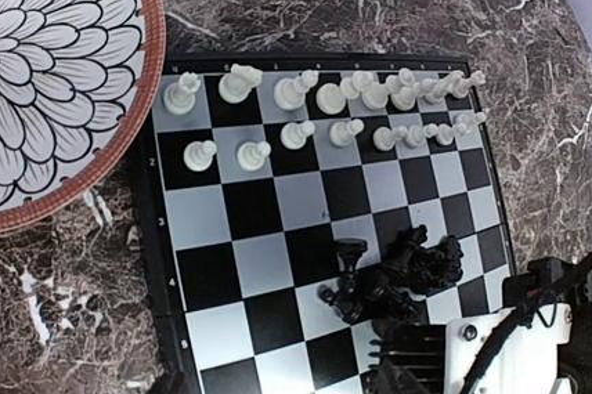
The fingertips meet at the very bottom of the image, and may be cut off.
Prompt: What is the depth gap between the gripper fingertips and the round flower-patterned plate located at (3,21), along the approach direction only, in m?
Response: 0.176 m

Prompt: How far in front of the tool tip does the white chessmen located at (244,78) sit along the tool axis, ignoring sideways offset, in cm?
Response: 18.0 cm

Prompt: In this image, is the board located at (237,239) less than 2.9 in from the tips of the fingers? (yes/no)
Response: no

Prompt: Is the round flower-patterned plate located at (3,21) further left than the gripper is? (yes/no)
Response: yes

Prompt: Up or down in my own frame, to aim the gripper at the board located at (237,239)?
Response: down

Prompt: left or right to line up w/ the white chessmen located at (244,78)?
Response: left

